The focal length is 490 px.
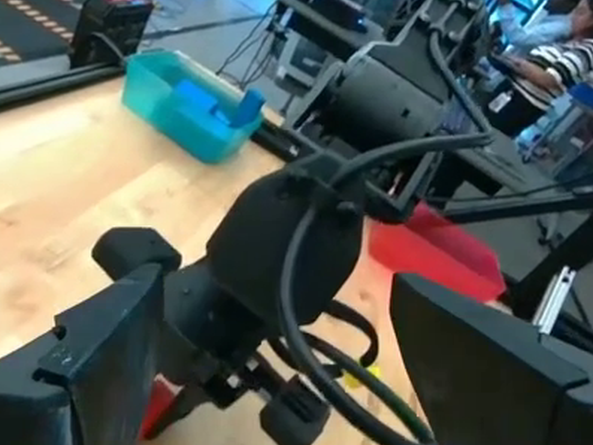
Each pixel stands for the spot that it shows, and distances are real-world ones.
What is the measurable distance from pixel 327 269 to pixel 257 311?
38 mm

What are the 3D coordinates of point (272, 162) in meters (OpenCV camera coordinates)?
(-0.041, -0.098, 0.786)

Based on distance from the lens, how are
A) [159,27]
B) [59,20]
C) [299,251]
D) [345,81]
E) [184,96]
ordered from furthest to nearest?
1. [159,27]
2. [59,20]
3. [184,96]
4. [345,81]
5. [299,251]

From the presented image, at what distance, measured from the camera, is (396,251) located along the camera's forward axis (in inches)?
27.60

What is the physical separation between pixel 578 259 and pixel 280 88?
7.934ft

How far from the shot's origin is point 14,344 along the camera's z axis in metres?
0.326

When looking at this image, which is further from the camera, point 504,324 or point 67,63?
point 67,63

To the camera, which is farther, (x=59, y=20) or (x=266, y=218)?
(x=59, y=20)

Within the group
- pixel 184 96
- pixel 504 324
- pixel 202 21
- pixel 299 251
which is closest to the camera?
pixel 504 324

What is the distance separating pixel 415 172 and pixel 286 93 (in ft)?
9.621

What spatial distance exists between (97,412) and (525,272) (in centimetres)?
92.3

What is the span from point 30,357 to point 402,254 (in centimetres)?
66.5

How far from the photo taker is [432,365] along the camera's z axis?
9.4cm

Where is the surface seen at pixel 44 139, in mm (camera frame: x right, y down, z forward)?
(-285, -94, 516)

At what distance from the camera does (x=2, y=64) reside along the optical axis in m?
2.180

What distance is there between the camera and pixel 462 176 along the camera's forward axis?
4.203 ft

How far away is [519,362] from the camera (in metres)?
0.072

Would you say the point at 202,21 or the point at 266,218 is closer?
the point at 266,218

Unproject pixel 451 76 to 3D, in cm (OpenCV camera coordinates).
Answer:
(10.3, -9.8, 33.6)

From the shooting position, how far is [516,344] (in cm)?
7.6

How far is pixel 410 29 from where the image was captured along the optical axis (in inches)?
14.38

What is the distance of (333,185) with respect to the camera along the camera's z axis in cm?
21.7

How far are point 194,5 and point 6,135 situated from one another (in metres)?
4.886
